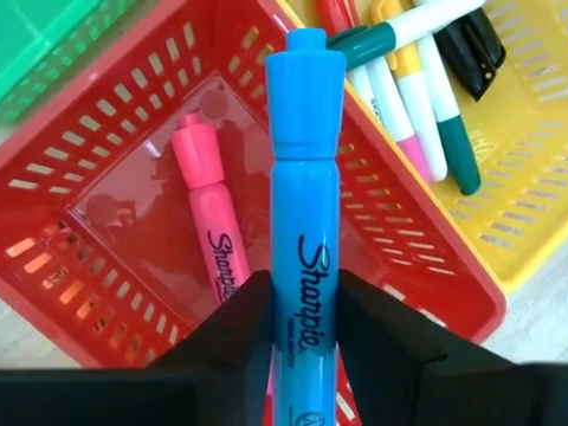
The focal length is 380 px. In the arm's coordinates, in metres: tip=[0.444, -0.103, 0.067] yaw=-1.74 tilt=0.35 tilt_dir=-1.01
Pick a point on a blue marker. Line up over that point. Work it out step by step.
Blue marker: pixel (304, 69)
Where the gripper would land: (297, 283)
Error right in the image ≈ -0.008 m
Error up in the image ≈ 0.052 m
Image right, in the arm's axes = (cos(yaw), sin(yaw)) = (cos(-1.74), sin(-1.74)) = (-0.168, -0.986)
Image up, in the arm's axes = (-sin(yaw), cos(yaw)) = (0.986, -0.168)
Move = error right * image right + error up * image up = -0.008 * (-0.168, -0.986) + 0.052 * (0.986, -0.168) = (0.053, -0.001) m
Target = tip + move = (0.444, -0.103) + (0.053, -0.001) = (0.497, -0.104) m
Length of the move = sqrt(0.053^2 + (-0.001)^2) = 0.053 m
Lined up before moving (within 0.02 m)? 0.053 >= 0.02, so no
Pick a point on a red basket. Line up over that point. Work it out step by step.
Red basket: pixel (63, 223)
Where the gripper would land: (297, 283)
Error right in the image ≈ -0.077 m
Error up in the image ≈ 0.011 m
Image right, in the arm's axes = (cos(yaw), sin(yaw)) = (cos(-1.74), sin(-1.74)) = (-0.168, -0.986)
Image up, in the arm's axes = (-sin(yaw), cos(yaw)) = (0.986, -0.168)
Move = error right * image right + error up * image up = -0.077 * (-0.168, -0.986) + 0.011 * (0.986, -0.168) = (0.024, 0.074) m
Target = tip + move = (0.444, -0.103) + (0.024, 0.074) = (0.468, -0.029) m
Length of the move = sqrt(0.024^2 + 0.074^2) = 0.078 m
Lined up before moving (within 0.02 m)? 0.078 >= 0.02, so no
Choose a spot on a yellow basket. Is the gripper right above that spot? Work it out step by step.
Yellow basket: pixel (552, 120)
Where the gripper would land: (297, 283)
Error right in the image ≈ 0.152 m
Error up in the image ≈ 0.058 m
Image right, in the arm's axes = (cos(yaw), sin(yaw)) = (cos(-1.74), sin(-1.74)) = (-0.168, -0.986)
Image up, in the arm's axes = (-sin(yaw), cos(yaw)) = (0.986, -0.168)
Move = error right * image right + error up * image up = 0.152 * (-0.168, -0.986) + 0.058 * (0.986, -0.168) = (0.032, -0.160) m
Target = tip + move = (0.444, -0.103) + (0.032, -0.160) = (0.476, -0.263) m
Length of the move = sqrt(0.032^2 + (-0.160)^2) = 0.163 m
Lined up (within 0.02 m)? 0.163 >= 0.02, so no
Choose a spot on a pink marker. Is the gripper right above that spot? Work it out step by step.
Pink marker: pixel (194, 137)
Where the gripper would land: (297, 283)
Error right in the image ≈ -0.023 m
Error up in the image ≈ 0.046 m
Image right, in the arm's axes = (cos(yaw), sin(yaw)) = (cos(-1.74), sin(-1.74)) = (-0.168, -0.986)
Image up, in the arm's axes = (-sin(yaw), cos(yaw)) = (0.986, -0.168)
Move = error right * image right + error up * image up = -0.023 * (-0.168, -0.986) + 0.046 * (0.986, -0.168) = (0.049, 0.015) m
Target = tip + move = (0.444, -0.103) + (0.049, 0.015) = (0.493, -0.088) m
Length of the move = sqrt(0.049^2 + 0.015^2) = 0.051 m
Lined up (within 0.02 m)? 0.051 >= 0.02, so no
